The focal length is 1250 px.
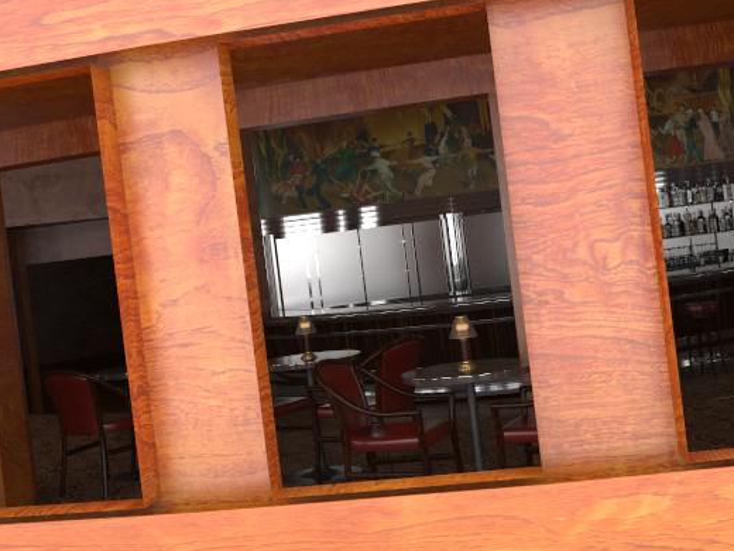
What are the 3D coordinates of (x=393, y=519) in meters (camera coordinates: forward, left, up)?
(3.82, -0.08, -0.74)

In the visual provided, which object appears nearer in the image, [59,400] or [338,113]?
[338,113]

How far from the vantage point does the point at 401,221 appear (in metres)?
16.0

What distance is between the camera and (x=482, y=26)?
5.49 meters

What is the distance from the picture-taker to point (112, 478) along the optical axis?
837cm

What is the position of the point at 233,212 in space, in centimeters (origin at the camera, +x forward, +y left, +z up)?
(407, 44, 21)

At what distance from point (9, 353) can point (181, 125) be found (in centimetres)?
371

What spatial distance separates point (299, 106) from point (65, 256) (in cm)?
991

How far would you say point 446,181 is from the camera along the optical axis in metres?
15.9

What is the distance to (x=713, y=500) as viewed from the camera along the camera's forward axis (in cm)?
372

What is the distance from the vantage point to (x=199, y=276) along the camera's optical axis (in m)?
4.10

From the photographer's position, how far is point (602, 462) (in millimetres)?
3954

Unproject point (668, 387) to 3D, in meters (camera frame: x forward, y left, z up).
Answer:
(3.93, -0.93, -0.34)

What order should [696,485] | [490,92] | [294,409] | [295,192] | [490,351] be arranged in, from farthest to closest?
[295,192], [490,351], [294,409], [490,92], [696,485]

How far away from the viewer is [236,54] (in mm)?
5378

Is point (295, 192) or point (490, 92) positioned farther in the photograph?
point (295, 192)

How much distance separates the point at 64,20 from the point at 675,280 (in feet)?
32.6

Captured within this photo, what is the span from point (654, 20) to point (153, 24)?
2.98 metres

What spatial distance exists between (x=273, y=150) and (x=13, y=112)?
9506 millimetres

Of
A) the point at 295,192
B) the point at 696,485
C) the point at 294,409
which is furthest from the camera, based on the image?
the point at 295,192

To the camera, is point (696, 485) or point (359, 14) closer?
point (696, 485)

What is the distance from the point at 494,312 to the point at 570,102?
9.20 metres

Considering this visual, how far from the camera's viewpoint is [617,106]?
3911 millimetres
